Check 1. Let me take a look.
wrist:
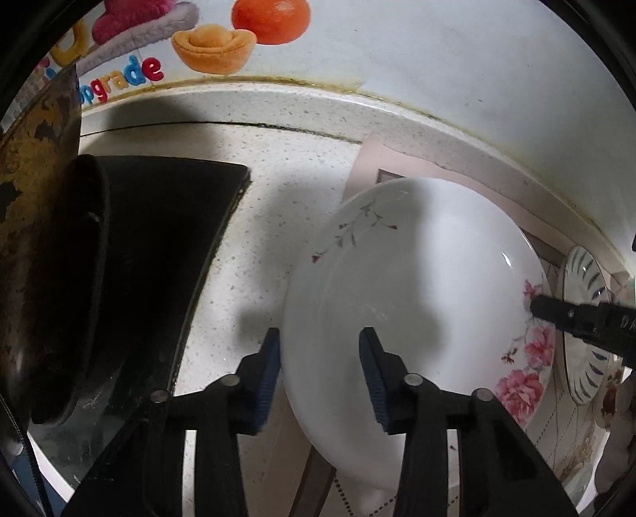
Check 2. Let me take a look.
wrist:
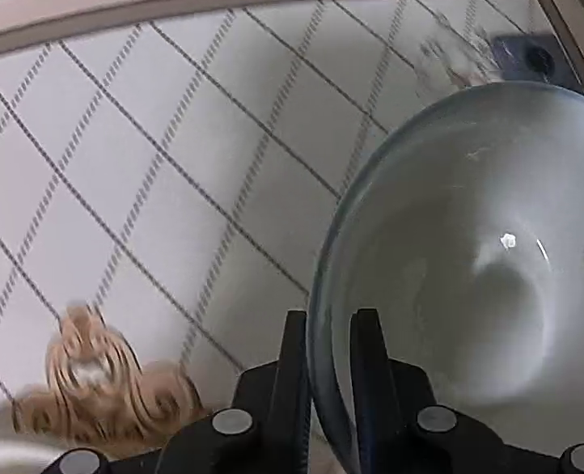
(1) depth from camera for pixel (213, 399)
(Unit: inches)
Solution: In camera coordinates, pixel (213, 399) has a depth of 10 inches.
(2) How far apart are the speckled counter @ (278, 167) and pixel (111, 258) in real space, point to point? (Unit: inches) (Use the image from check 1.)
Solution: Measured point to point, the speckled counter @ (278, 167) and pixel (111, 258) are 7 inches apart.
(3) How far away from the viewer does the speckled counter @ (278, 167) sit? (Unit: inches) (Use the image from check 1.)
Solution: Relative to the camera, the speckled counter @ (278, 167) sits at a depth of 8 inches.
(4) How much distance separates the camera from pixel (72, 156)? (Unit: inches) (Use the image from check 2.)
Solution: In camera coordinates, pixel (72, 156) has a depth of 11 inches.
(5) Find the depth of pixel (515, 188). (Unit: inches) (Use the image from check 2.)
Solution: The range from the camera to pixel (515, 188) is 6 inches.
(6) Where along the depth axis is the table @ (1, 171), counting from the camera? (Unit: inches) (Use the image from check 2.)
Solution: Looking through the camera, the table @ (1, 171) is about 11 inches away.
